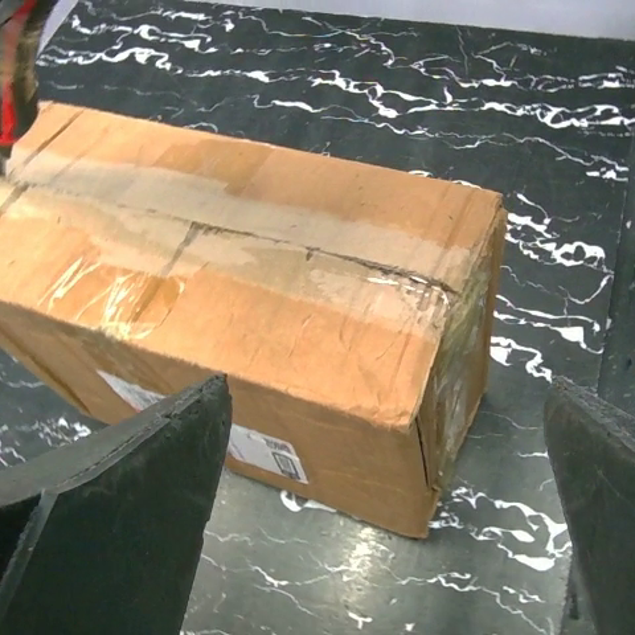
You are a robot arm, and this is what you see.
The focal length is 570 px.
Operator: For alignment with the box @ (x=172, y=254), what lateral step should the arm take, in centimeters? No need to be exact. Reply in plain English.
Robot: To be in line with the box @ (x=172, y=254), the fingertips should slide 11 cm to the left.
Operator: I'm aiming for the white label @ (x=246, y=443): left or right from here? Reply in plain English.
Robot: To grasp the white label @ (x=246, y=443), the jaws have to slide left.
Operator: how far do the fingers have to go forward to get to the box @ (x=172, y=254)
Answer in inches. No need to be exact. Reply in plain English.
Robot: In the gripper's forward direction, the gap from the tips to the box @ (x=172, y=254) measures 5 in.
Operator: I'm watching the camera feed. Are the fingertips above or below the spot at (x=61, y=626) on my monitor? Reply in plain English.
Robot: The fingertips appear above the spot at (x=61, y=626) in the photo.
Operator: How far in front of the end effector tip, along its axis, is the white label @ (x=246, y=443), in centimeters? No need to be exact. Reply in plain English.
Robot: The forward offset of the white label @ (x=246, y=443) from the gripper's fingertips along the tool axis is 8 cm.
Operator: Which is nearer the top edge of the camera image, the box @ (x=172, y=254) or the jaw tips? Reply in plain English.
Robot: The box @ (x=172, y=254) is closer to the top edge than the jaw tips.
